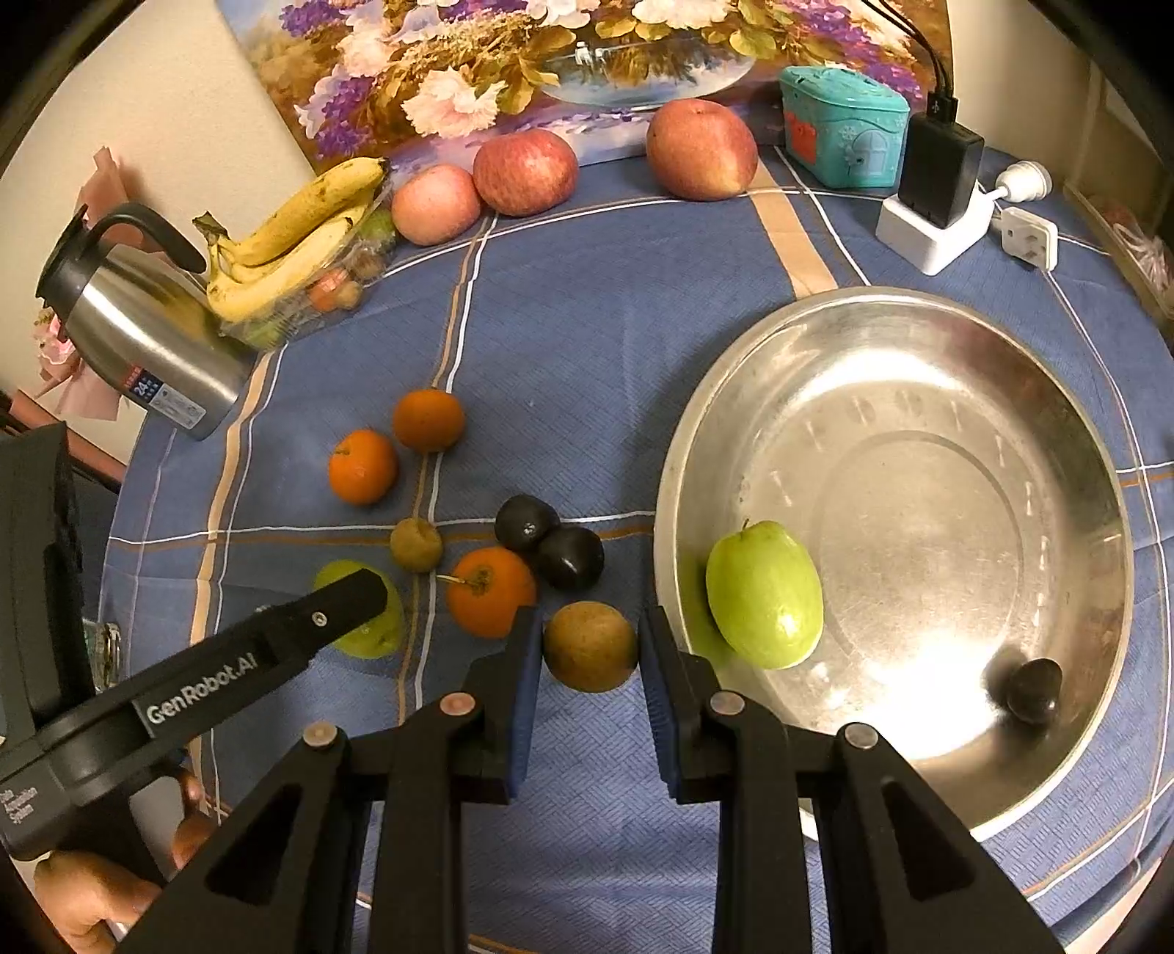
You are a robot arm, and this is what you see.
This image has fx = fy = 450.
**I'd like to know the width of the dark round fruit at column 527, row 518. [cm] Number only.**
2.5

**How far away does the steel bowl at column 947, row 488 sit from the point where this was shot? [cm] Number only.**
15.3

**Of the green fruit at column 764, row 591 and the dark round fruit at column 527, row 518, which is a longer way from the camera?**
dark round fruit

